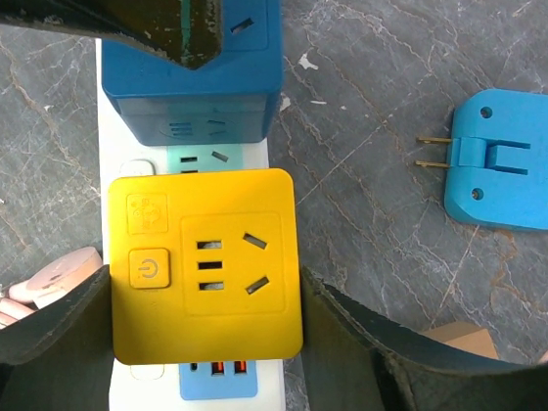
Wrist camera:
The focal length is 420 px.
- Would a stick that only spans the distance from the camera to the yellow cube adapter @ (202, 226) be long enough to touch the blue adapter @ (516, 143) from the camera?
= no
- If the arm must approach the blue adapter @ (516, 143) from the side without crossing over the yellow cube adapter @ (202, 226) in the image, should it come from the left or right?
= right
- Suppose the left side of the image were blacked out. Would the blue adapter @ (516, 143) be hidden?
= no
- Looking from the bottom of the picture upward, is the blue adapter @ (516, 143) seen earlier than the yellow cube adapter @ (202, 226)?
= no
